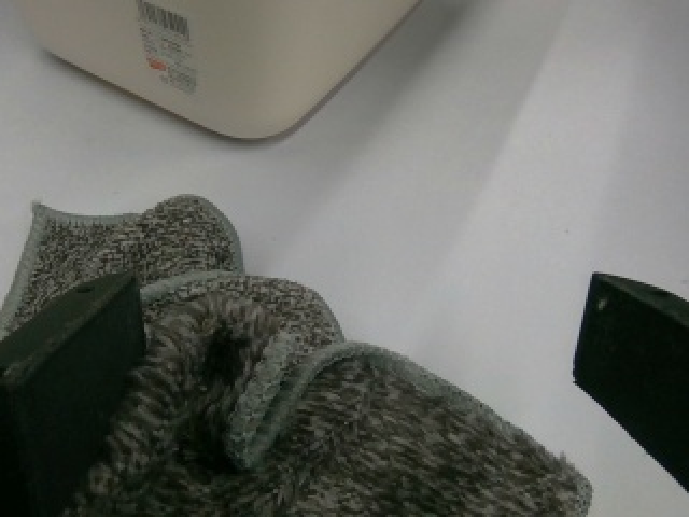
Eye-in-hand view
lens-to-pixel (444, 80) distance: 11.1 inches
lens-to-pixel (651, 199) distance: 9.6 inches
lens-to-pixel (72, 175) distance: 8.1 inches
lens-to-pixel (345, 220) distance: 8.3 inches
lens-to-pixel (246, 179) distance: 8.6 inches
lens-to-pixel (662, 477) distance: 6.5 inches
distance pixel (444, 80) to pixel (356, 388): 8.3 inches
